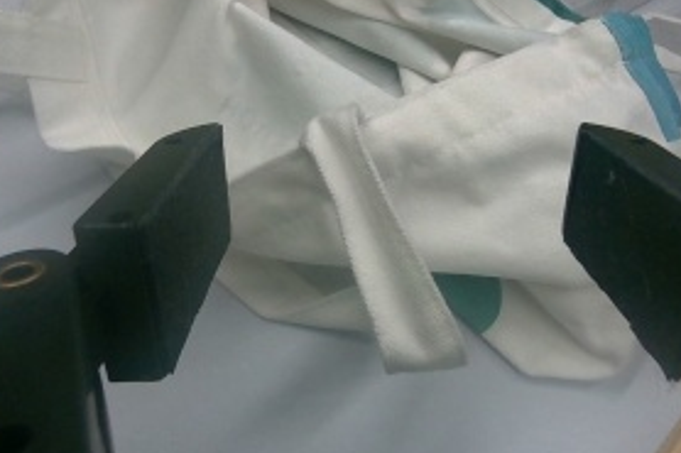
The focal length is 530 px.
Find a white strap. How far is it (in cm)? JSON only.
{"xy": [412, 321], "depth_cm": 14.7}
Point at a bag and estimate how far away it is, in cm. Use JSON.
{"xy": [327, 15], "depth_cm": 31.7}
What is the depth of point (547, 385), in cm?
22.1
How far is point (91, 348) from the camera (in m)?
0.07
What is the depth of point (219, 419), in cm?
19.0
